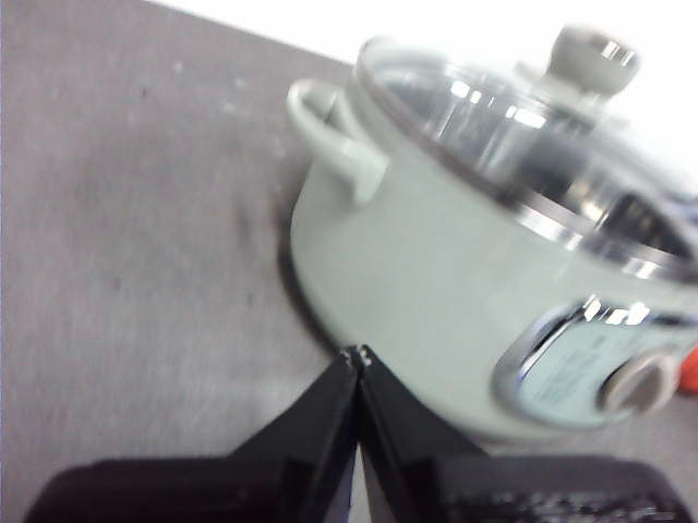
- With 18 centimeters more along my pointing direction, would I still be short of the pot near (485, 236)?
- no
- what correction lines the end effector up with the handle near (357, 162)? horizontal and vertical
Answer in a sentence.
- The horizontal and vertical correction to target the handle near (357, 162) is 0.0 centimeters to the right and 3.5 centimeters up.
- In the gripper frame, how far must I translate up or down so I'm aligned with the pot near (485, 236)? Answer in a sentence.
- The gripper-frame vertical offset from the gripper line to the pot near (485, 236) comes out to 0.9 centimeters up.
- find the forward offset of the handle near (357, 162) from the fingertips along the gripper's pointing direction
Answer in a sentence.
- The approach depth from the fingertips to the handle near (357, 162) is about 11.2 centimeters.
